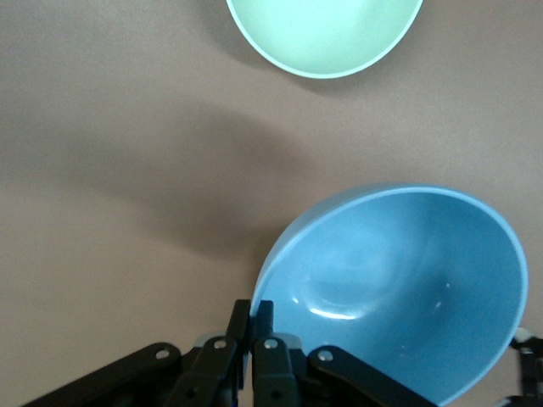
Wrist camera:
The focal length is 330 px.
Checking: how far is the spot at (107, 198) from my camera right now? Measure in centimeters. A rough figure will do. 30 cm
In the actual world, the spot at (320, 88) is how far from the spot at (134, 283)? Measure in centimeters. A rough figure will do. 26 cm
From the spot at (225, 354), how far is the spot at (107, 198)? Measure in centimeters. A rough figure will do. 24 cm
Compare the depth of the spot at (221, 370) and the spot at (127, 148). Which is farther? The spot at (127, 148)
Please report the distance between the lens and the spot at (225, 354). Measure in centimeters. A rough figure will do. 11 cm
